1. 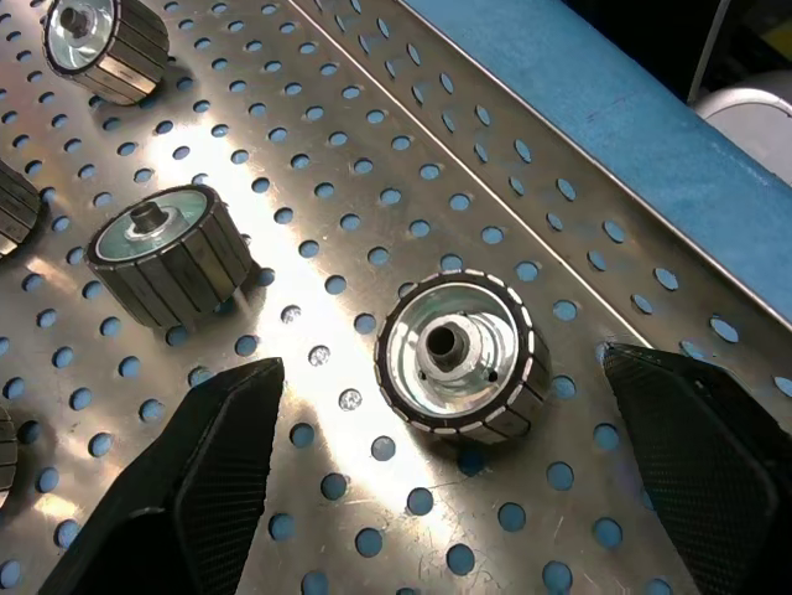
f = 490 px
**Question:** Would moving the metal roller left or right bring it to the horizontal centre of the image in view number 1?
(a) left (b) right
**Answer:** b

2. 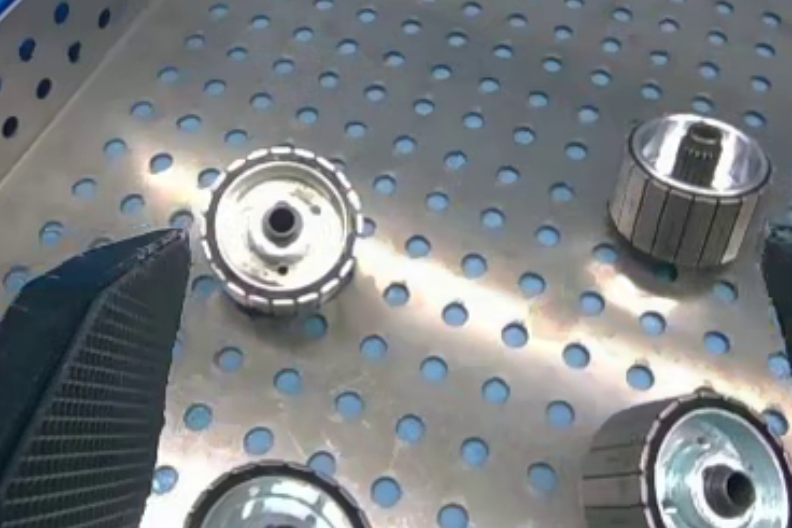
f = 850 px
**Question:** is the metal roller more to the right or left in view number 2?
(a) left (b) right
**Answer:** b

